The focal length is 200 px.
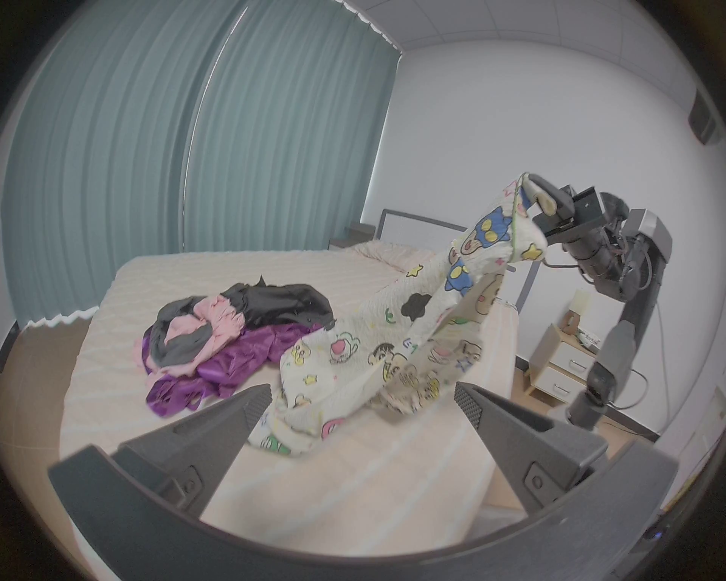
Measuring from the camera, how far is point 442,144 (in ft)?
4.609

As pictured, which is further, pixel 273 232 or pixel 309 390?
pixel 273 232

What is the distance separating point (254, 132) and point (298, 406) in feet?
5.365

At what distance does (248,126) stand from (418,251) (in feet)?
5.266

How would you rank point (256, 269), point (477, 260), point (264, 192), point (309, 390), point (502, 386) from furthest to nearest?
point (264, 192) > point (256, 269) > point (502, 386) > point (309, 390) > point (477, 260)

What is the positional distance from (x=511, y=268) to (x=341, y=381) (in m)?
1.522

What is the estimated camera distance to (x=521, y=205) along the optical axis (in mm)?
158

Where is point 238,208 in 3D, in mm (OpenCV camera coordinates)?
(-889, -590, 1219)

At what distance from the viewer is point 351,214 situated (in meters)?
2.113

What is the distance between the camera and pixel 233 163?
3.439 feet

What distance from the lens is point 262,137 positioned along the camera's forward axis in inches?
42.85

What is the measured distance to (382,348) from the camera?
0.246m

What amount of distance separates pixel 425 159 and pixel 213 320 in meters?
1.960

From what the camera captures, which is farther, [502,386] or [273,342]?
[502,386]

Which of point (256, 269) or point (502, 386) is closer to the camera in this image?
point (502, 386)

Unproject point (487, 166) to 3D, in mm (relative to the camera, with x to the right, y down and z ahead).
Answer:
(985, -963, 1209)

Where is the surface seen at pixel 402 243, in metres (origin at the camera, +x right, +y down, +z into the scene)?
(0.385, -0.444, 1.806)

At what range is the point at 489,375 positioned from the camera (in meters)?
0.490

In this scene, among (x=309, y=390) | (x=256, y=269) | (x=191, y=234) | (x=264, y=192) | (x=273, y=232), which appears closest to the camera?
(x=309, y=390)

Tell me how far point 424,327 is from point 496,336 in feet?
2.522

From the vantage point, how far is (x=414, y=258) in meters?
1.482

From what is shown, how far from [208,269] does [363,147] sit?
73.27 inches

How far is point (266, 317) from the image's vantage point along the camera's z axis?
0.440 meters
